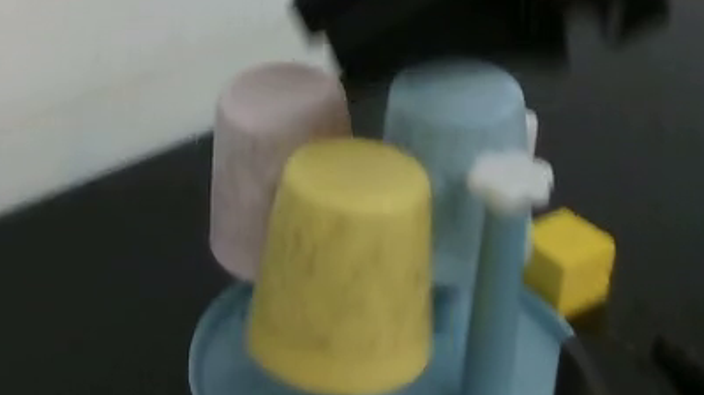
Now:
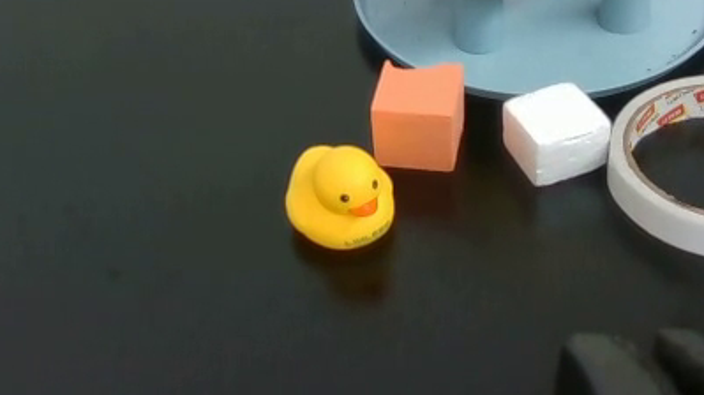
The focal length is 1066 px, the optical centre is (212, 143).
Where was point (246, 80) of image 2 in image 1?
out of view
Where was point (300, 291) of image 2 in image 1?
out of view
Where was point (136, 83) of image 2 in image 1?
out of view
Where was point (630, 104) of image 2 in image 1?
out of view
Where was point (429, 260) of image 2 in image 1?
out of view
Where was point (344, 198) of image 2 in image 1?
out of view
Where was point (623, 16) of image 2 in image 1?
out of view
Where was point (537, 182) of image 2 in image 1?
out of view
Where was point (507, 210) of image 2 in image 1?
out of view
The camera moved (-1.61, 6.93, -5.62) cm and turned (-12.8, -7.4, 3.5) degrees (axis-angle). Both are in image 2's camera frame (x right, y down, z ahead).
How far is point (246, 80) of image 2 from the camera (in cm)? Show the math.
In image 1: out of view, so can't triangulate
Estimated depth: about 55.8 cm
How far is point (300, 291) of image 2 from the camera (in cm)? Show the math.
In image 1: out of view, so can't triangulate
Estimated depth: about 44.6 cm
